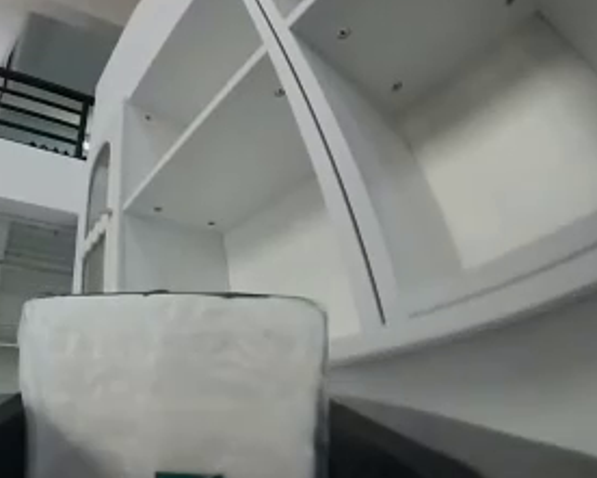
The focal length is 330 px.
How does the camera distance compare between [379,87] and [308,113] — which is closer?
[308,113]

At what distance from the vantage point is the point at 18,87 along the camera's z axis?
75.14 inches

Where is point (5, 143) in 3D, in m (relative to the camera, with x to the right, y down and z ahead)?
(-1.763, -0.637, 1.439)

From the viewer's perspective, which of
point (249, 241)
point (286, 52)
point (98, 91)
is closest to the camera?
point (286, 52)

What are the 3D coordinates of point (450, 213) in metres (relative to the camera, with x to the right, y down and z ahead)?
(0.194, -0.032, 0.434)

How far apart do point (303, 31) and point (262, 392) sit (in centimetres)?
36.1

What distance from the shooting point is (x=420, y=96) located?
1.528 ft

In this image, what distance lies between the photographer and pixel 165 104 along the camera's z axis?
27.20 inches

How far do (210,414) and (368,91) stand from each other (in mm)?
443

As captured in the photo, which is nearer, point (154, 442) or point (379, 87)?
point (154, 442)

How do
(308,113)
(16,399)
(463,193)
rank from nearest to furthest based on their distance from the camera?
(16,399) → (308,113) → (463,193)

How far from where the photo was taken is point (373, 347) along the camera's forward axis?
0.213 metres

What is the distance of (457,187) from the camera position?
0.434m

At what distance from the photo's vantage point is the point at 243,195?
0.586 m

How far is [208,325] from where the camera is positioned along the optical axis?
72 mm

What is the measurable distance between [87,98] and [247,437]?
310.0cm

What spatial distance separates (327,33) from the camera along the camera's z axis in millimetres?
339

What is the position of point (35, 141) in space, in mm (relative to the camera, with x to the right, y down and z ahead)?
(-1882, -770, 1837)

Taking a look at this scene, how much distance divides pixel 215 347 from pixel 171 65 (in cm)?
70.9

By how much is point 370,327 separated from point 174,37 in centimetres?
63.3

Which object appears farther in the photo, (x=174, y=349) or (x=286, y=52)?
(x=286, y=52)

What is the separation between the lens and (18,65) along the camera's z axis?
234.0 cm

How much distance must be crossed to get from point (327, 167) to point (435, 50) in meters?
0.270
